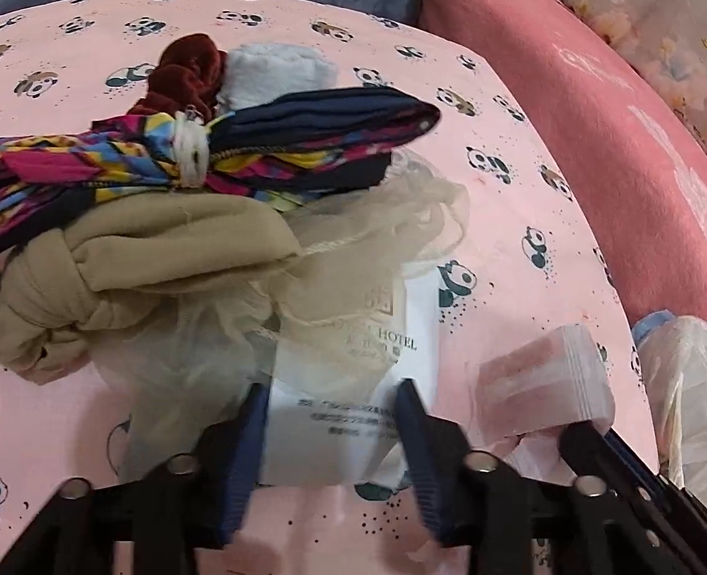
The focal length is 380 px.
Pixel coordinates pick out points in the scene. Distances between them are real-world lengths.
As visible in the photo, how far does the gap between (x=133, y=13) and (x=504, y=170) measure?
31.5cm

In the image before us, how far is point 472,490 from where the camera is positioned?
7.3cm

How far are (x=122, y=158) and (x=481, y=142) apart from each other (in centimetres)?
23.9

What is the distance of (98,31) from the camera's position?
0.189 meters

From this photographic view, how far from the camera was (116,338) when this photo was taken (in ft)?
0.330

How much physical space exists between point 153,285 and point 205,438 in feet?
0.137

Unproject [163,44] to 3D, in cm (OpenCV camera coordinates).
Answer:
(-12.5, -16.5, 19.6)

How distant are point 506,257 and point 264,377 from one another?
0.157 m

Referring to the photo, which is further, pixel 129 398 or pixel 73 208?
pixel 129 398

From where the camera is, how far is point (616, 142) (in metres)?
0.351

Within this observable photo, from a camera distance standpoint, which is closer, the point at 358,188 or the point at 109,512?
the point at 109,512

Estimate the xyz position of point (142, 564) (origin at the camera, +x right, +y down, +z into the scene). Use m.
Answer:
(-0.035, 0.047, 0.045)

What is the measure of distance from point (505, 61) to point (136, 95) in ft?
1.576

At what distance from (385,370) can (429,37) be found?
37.0 cm

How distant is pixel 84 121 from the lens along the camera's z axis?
5.98 inches

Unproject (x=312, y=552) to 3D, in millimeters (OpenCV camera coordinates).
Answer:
(-13, 93, 110)

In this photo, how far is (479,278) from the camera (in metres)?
0.189

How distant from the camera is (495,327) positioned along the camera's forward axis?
0.179 m

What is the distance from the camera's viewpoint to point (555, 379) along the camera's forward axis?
0.131 metres

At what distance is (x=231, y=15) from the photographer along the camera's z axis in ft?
0.770

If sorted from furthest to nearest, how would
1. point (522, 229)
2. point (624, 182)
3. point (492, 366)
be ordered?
point (624, 182) > point (522, 229) > point (492, 366)

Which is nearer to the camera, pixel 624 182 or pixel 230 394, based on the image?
pixel 230 394

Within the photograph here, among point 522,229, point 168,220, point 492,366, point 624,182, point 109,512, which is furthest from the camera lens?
point 624,182
